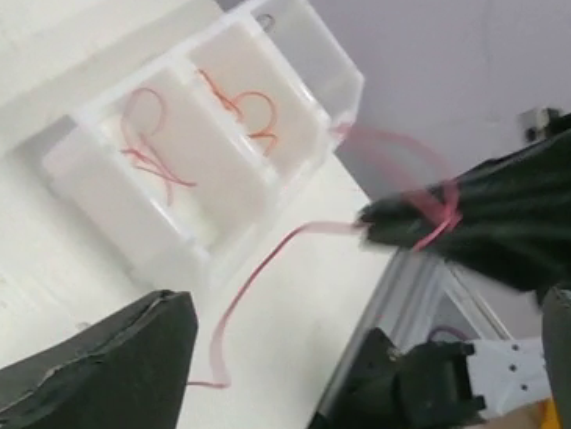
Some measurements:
How far does the spot at column 25, row 274 lie from the point of view of this shot?
Approx. 0.505m
Which is farther away in this picture, the spot at column 424, row 426 or the spot at column 567, row 180?
The spot at column 424, row 426
distance from camera to the spot at column 179, row 255?
Approx. 0.524m
Report the depth value at the spot at column 430, row 201.
Approx. 0.197m
Which is the closer of the two, the spot at column 507, row 215 or the spot at column 129, row 223?
The spot at column 507, row 215
The spot at column 25, row 274 to the spot at column 507, row 215, how far?
Approx. 0.399m
How far is the spot at column 179, row 255 to the spot at column 129, row 223?
Approx. 0.046m
